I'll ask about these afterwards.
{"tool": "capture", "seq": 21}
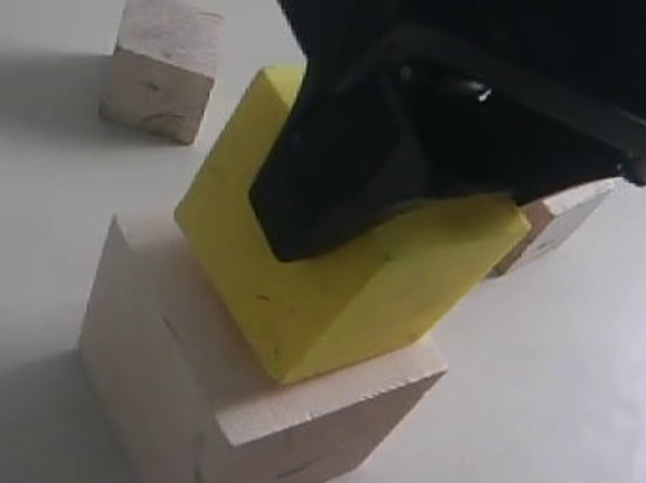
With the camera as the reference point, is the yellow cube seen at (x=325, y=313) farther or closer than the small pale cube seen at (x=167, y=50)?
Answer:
closer
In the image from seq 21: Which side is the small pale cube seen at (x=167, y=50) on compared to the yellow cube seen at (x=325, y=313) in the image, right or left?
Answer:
left
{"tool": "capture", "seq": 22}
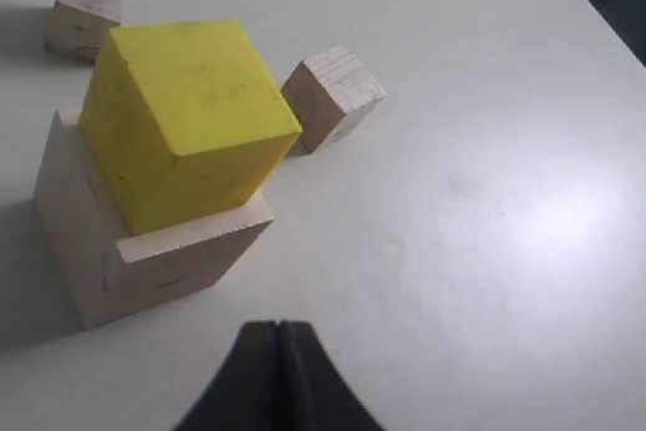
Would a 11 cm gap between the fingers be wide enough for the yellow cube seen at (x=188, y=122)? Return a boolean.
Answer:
True
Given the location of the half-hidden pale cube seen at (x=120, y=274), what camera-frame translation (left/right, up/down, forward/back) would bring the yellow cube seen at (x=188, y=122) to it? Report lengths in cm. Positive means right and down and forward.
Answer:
-3.4, +5.8, +3.6
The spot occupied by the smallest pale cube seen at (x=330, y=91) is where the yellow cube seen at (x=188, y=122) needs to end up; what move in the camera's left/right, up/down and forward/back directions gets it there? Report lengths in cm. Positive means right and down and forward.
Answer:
+6.8, -4.7, +19.3
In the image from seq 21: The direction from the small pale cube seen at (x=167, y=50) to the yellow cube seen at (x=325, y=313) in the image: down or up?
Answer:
down
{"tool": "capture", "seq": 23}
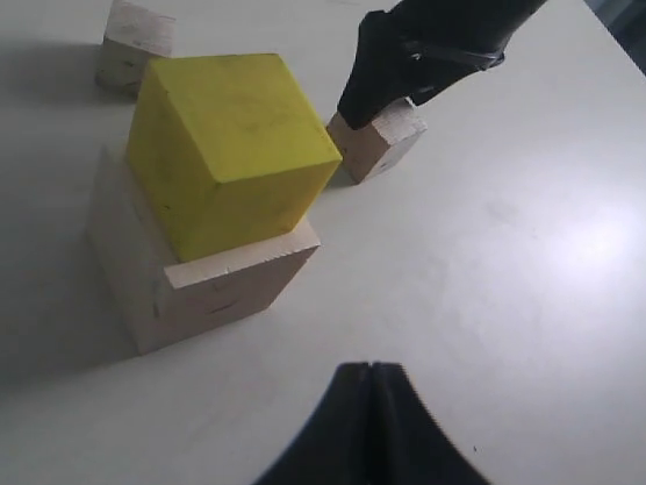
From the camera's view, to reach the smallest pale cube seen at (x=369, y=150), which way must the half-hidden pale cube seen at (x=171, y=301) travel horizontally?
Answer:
right
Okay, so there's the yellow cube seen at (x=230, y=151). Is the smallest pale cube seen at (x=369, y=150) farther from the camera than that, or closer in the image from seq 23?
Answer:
farther
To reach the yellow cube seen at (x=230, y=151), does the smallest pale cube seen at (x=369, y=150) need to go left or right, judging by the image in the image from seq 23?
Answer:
left
